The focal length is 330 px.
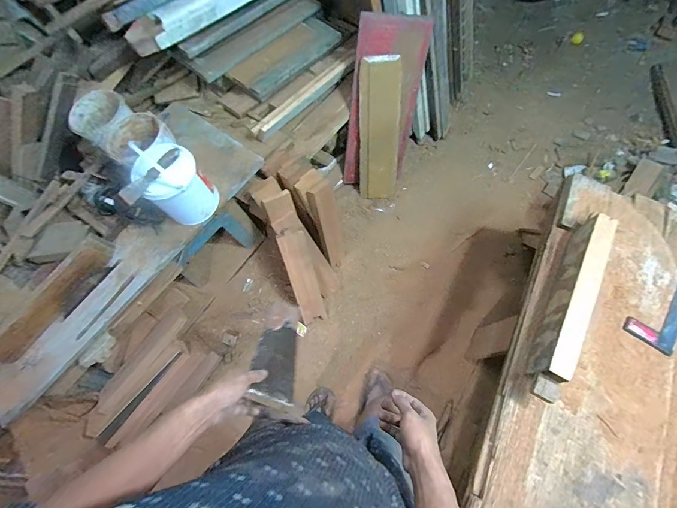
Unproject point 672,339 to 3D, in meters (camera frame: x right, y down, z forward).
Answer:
(0.897, 0.231, 0.892)

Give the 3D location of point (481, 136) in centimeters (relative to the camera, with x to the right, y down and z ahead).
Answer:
(82.9, -68.3, 192.8)

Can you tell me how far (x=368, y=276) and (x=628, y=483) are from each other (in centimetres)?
107.8

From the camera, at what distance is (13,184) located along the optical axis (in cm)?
124.0

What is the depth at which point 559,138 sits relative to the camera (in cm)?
191.1

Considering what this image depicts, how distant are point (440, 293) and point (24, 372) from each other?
61.19 inches

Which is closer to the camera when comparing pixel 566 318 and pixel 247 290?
pixel 566 318

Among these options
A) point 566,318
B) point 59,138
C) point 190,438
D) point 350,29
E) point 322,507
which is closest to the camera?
point 322,507

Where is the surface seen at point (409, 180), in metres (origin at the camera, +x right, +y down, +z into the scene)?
(0.394, -0.411, 1.844)

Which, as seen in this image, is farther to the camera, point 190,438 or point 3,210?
point 3,210

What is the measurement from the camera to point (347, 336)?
4.912ft

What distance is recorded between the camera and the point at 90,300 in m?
1.06

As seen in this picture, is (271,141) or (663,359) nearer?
(663,359)

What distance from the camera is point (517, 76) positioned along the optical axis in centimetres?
216.4

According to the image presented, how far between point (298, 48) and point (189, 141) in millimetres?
647

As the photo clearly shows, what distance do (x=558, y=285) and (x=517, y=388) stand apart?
298 mm

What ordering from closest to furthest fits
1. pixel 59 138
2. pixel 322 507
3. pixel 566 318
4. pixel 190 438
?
pixel 322 507 < pixel 190 438 < pixel 566 318 < pixel 59 138

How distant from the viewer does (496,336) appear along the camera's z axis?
1.44m

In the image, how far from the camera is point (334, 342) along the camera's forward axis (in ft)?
4.87

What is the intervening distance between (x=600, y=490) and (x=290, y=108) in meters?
1.51

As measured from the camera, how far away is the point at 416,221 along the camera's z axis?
175.6cm

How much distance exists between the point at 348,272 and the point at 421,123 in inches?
35.35

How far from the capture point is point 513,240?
1.64 m
